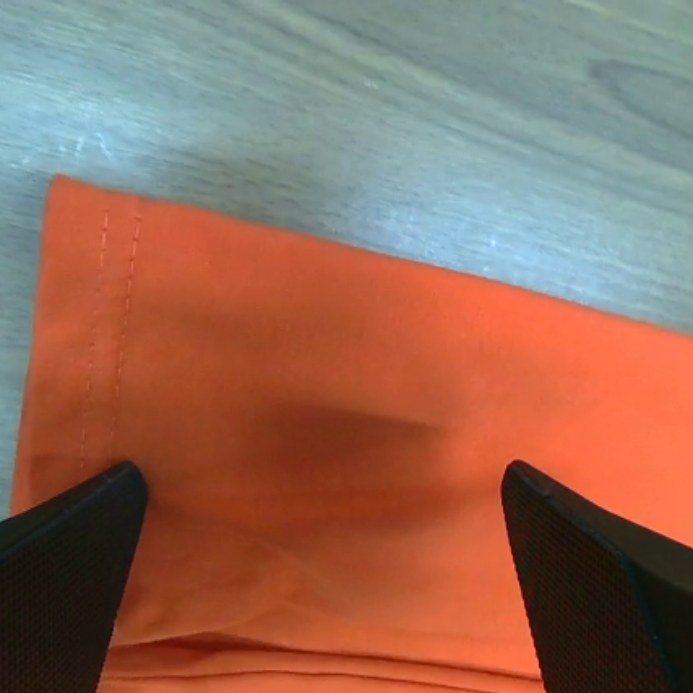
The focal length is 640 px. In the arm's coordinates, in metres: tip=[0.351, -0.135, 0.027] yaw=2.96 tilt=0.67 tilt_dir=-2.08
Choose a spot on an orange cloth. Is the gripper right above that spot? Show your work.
Orange cloth: at (325, 404)
Spot straight below the gripper: (310, 463)
Offset right in the image ≈ 0.003 m
Offset up in the image ≈ 0.015 m
Image right, in the arm's axes = (cos(yaw), sin(yaw)) = (cos(2.96), sin(2.96)) = (-0.984, 0.181)
Image up, in the arm's axes = (-sin(yaw), cos(yaw)) = (-0.181, -0.984)
Move = offset right × image right + offset up × image up = 0.003 × (-0.984, 0.181) + 0.015 × (-0.181, -0.984) = (-0.006, -0.014) m
Target = tip + move = (0.351, -0.135) + (-0.006, -0.014) = (0.345, -0.149) m
Distance to move = √((-0.006)² + (-0.014)²) = 0.015 m
Lined up (within 0.02 m)? 0.015 < 0.02, so yes
